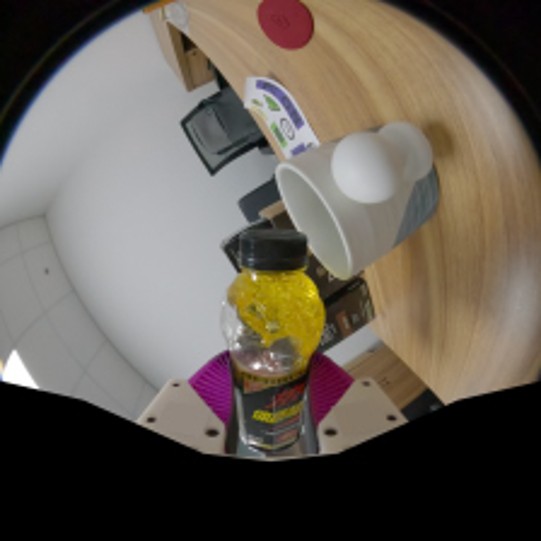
how far is the white cup at column 358, row 199 from the spot at column 406, row 382 in real life

It comes to 199 centimetres.

Tell me the distance from the viewpoint to the spot at column 406, row 382.

It's 134 centimetres away.

In three-dimensional space, how far apart are the spot at column 189, row 150 and the spot at column 196, row 254?

They're about 78 centimetres apart.

What's the range from the camera to the white cup at column 358, row 199?

I'd estimate 8 centimetres.

please estimate depth for the spot at column 146, row 124

Its depth is about 109 centimetres.

